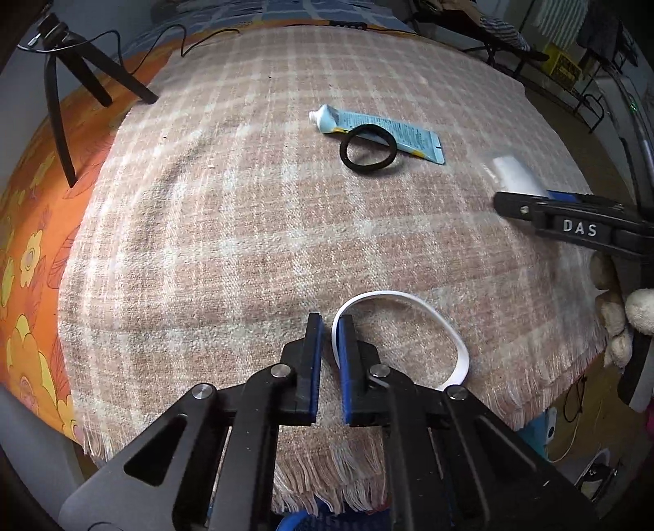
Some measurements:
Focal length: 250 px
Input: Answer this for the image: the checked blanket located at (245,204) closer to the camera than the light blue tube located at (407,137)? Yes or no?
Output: Yes
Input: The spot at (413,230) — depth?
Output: 14.7 centimetres
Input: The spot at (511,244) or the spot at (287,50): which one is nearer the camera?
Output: The spot at (511,244)
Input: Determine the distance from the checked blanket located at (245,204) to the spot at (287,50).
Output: 24.3 centimetres
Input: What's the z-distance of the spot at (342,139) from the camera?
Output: 15.4 centimetres
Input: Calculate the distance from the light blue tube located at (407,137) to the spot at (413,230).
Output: 8.1 centimetres
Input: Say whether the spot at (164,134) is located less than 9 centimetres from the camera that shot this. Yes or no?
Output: No
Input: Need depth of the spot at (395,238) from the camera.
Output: 14.4 centimetres
